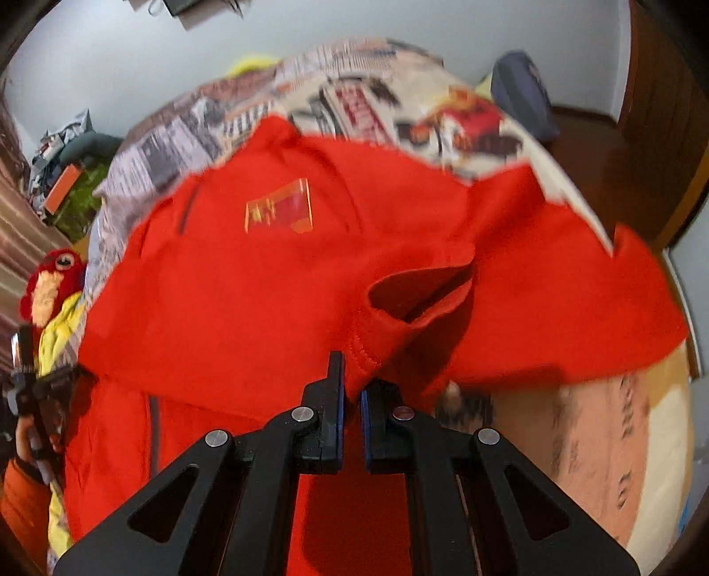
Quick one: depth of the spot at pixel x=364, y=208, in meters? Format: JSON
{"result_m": 0.185}

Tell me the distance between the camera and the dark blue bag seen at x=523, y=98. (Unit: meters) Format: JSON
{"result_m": 0.751}

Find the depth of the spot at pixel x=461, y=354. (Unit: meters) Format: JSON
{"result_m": 0.139}

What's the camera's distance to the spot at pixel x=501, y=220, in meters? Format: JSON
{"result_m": 0.159}

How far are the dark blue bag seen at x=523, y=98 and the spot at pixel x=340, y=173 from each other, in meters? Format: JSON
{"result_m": 1.194}

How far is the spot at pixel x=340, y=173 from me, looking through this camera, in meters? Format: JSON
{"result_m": 0.202}

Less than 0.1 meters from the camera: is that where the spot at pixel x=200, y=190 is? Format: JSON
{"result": false}

